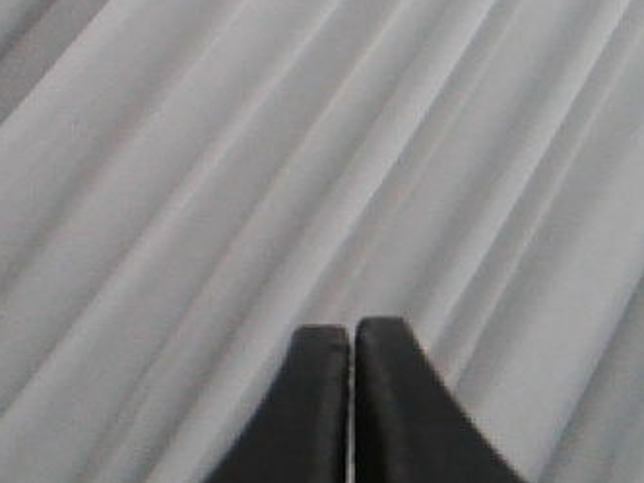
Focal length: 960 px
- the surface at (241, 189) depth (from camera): 39.3 in
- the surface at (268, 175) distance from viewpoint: 39.5 in
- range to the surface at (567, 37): 43.8 in
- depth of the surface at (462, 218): 41.9 in
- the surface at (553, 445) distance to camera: 43.4 in
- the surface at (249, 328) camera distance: 39.8 in
